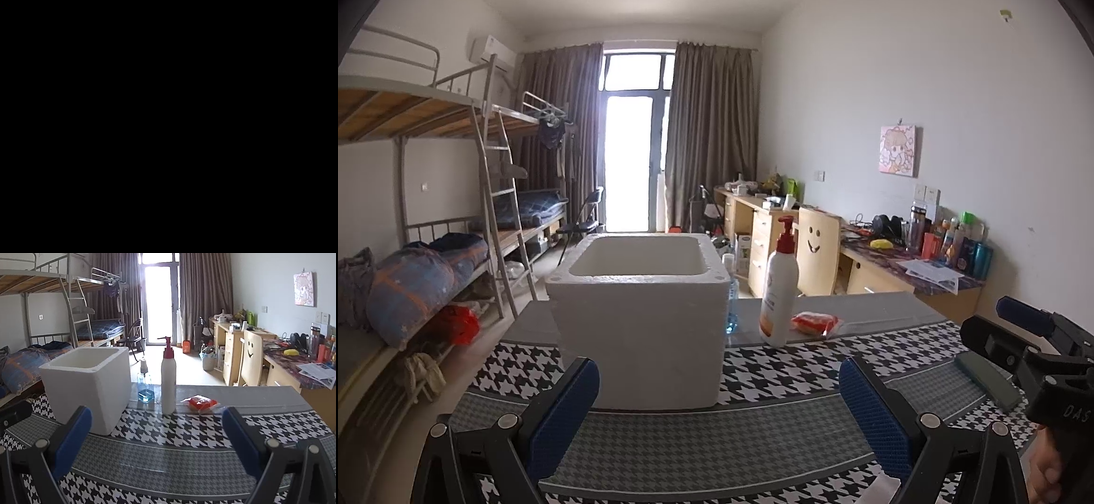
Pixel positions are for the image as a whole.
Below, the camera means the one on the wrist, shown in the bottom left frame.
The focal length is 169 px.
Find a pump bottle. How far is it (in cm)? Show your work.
Pixel: (169, 383)
Edges: (168, 336), (168, 414)
Apparent size = 414 - 336 = 78 px
Actual size ≈ 19.4 cm
Depth = focal length * actual size / apparent size = 169 * 19.4 / 78 = 42.0 cm
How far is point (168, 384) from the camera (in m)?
0.395
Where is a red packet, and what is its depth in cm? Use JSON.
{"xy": [200, 403], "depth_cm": 42.0}
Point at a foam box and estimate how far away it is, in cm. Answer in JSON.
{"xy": [90, 383], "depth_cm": 29.5}
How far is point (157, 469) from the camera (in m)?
0.258
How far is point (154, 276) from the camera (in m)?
3.641
